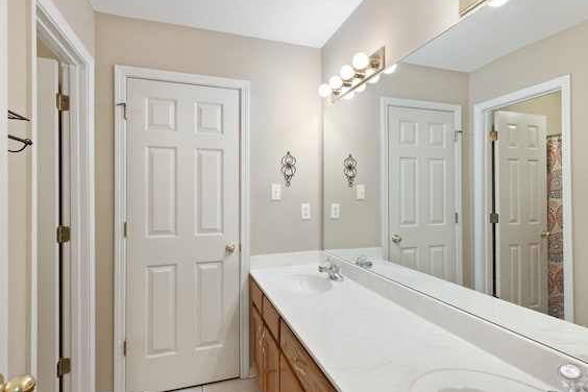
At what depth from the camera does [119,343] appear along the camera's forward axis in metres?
1.88

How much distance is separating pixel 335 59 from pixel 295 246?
136cm

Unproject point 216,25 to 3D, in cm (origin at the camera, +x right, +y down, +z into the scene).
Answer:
(-52, -113, 202)

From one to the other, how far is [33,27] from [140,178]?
0.97 metres

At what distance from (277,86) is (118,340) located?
6.48 feet

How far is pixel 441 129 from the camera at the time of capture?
4.35 feet

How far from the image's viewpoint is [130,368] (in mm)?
1921

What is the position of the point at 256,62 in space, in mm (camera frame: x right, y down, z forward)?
(-265, -956, 2178)

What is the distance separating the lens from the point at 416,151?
1487 millimetres

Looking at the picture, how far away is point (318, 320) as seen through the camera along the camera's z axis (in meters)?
1.30

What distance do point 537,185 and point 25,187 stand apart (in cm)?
170

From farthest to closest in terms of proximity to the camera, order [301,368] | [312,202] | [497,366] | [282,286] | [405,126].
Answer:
[312,202] > [282,286] > [405,126] > [301,368] > [497,366]

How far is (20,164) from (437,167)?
1.60 meters

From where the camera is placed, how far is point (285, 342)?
1.38m

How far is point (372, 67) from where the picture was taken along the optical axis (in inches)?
67.8

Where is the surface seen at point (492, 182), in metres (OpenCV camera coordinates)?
(0.72, -0.05, 1.11)

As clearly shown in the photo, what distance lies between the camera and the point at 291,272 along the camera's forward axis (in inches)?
82.7

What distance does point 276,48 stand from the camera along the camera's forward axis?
7.28 feet

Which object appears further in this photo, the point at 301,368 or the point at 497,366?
the point at 301,368

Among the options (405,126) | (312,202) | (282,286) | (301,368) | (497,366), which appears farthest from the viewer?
(312,202)

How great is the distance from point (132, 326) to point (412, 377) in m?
1.73

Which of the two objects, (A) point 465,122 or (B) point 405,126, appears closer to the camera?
(A) point 465,122

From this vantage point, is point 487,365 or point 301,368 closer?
point 487,365
